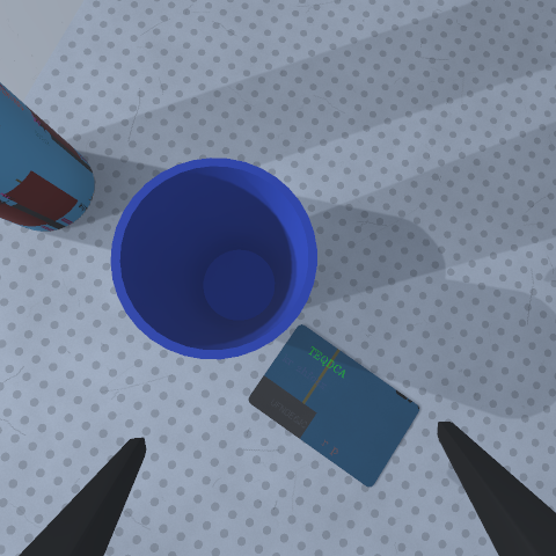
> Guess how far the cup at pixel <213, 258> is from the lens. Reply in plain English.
In this image, the depth of the cup at pixel <213, 258> is roughly 0.22 m.
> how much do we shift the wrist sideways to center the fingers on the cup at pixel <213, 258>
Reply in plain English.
With respect to the gripper tips, the lateral displacement of the cup at pixel <213, 258> is 0.04 m left.
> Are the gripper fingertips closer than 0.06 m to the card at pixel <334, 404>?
no
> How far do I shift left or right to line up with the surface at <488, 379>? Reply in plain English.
The off-center distance of the surface at <488, 379> from the gripper centerline is 0.12 m right.
